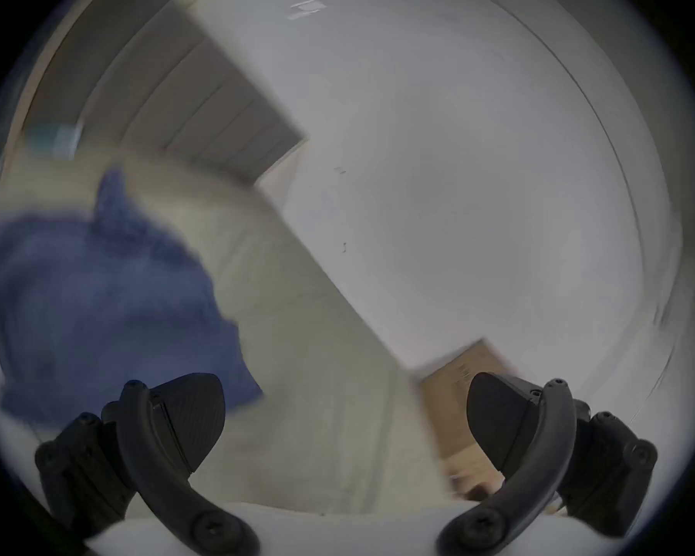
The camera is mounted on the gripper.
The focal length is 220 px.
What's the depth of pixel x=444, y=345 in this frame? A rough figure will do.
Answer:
Around 1.15 m.
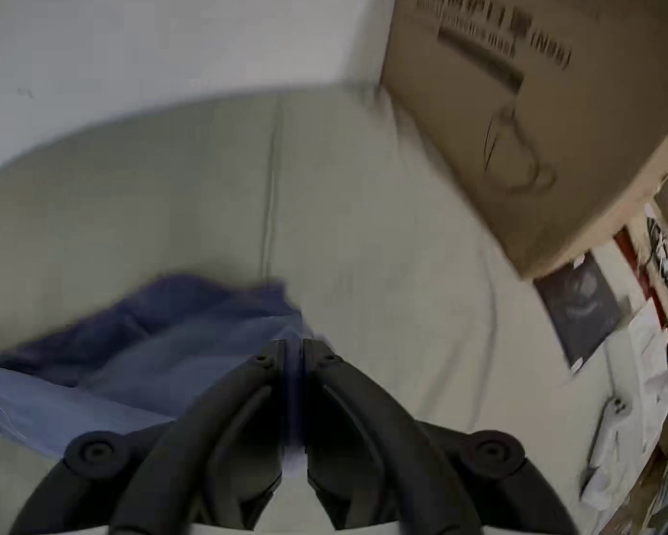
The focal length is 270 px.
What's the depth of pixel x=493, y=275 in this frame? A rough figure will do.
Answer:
Around 0.33 m.
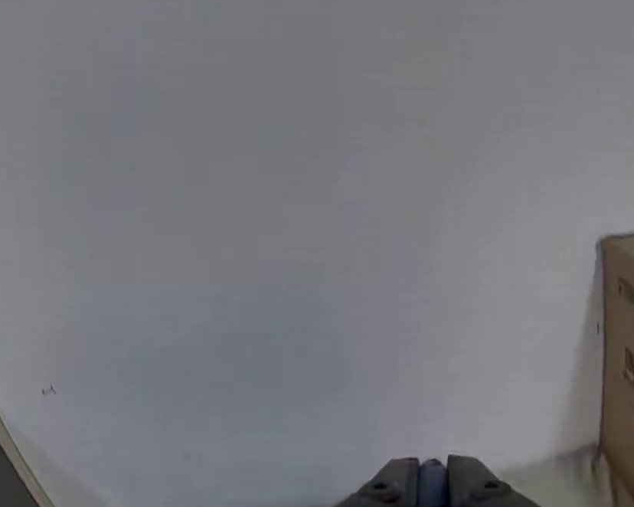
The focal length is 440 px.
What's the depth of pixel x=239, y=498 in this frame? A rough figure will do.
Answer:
Around 0.92 m.
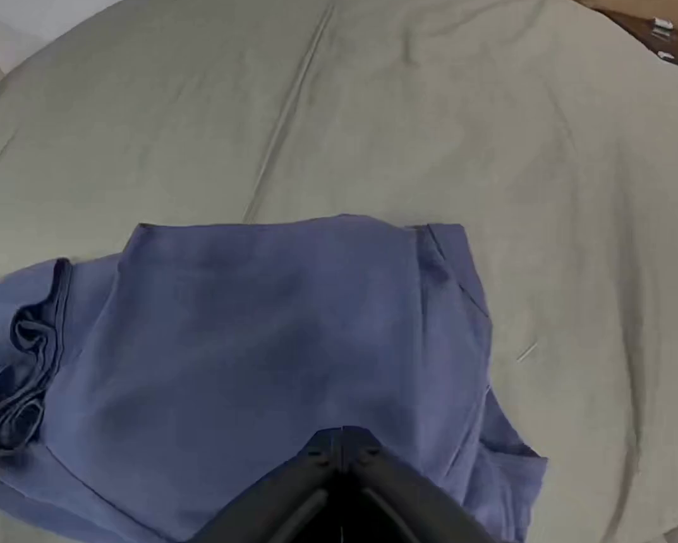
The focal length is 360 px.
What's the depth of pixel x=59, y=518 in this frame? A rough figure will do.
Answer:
Around 0.13 m.
